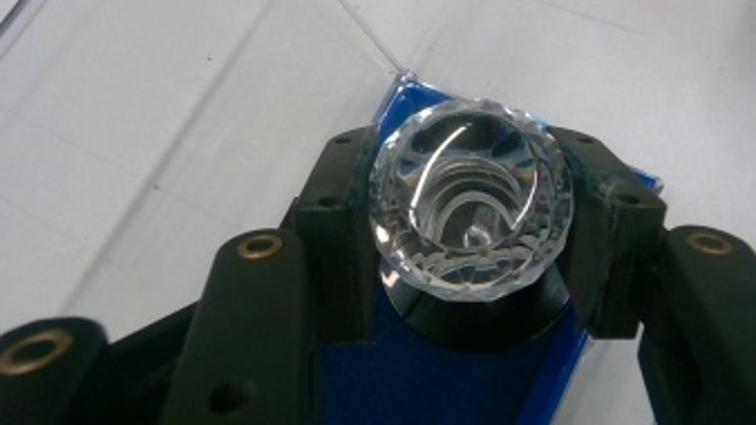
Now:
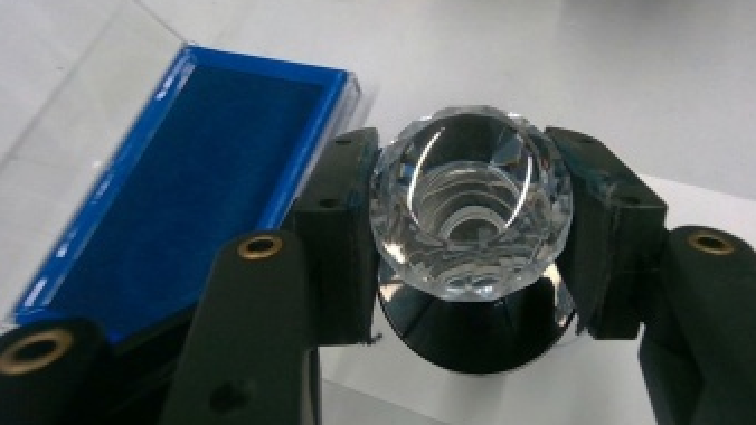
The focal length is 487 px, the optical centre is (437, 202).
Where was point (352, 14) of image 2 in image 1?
[628, 50]
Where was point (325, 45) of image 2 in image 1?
[588, 96]
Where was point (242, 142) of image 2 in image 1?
hidden
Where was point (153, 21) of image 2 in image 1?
[336, 3]
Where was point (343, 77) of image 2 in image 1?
[644, 182]
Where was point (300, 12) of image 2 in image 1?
[550, 31]
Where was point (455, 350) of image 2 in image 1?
moved
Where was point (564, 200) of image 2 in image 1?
moved
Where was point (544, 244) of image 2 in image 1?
moved
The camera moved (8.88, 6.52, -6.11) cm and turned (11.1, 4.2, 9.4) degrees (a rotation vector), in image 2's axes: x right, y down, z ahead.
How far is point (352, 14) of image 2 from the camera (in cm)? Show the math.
Match in image 1: (628, 50)
Lens distortion: small
Without the rotation = (628, 50) rotated by (-11.1, -4.2, -9.4) degrees = (563, 127)
Parallax in x = 563 − 352 = 211 px
Pixels from centre = 563 − 437 = 126 px
Depth = (focal length × move right − pixels from centre × move ahead) ÷ parallax = (487 × 8.88 − 126 × (-6.11)) ÷ 211 = (4324.56 − (-769.86)) ÷ 211 = 5094.42 ÷ 211 = 24.1 cm
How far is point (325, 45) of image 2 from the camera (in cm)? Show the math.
Match in image 1: (588, 96)
Lens distortion: small
Without the rotation = (588, 96) rotated by (-11.1, -4.2, -9.4) degrees = (535, 173)
Parallax in x = 535 − 325 = 210 px
Pixels from centre = 535 − 437 = 98 px
Depth = (focal length × move right − pixels from centre × move ahead) ÷ parallax = (487 × 8.88 − 98 × (-6.11)) ÷ 210 = (4324.56 − (-598.78)) ÷ 210 = 4923.34 ÷ 210 = 23.4 cm
